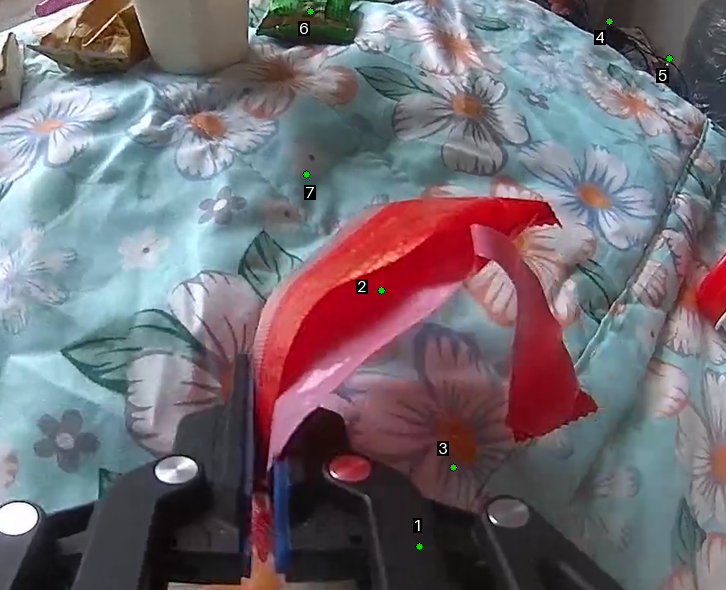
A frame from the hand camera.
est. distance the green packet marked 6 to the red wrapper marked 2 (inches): 8.9
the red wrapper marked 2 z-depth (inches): 3.8
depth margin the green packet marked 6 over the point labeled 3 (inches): 4.5
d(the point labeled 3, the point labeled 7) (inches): 4.9
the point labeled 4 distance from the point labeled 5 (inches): 9.2
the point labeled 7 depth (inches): 7.8
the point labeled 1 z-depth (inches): 2.7
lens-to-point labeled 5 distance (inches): 51.5
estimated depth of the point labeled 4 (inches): 53.7
